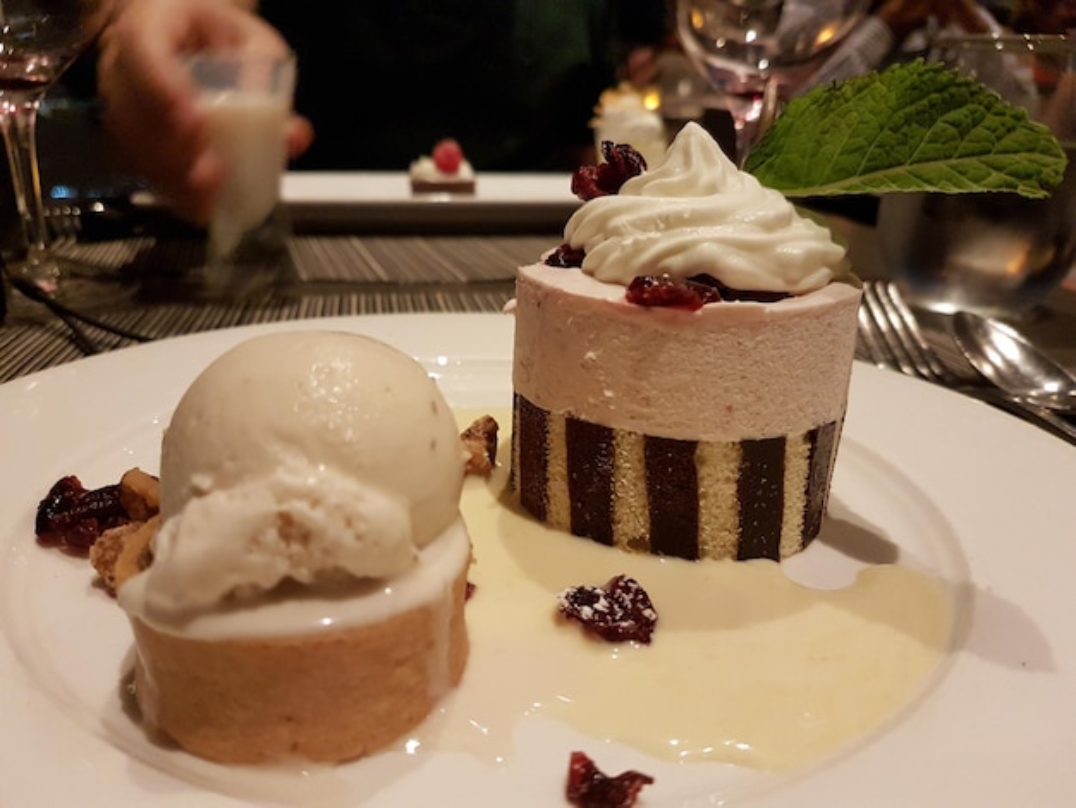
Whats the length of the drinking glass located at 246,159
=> 78 mm
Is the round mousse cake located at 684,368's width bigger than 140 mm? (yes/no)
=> no
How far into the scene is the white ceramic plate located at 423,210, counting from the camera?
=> 558 mm
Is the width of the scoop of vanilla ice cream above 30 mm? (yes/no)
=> yes
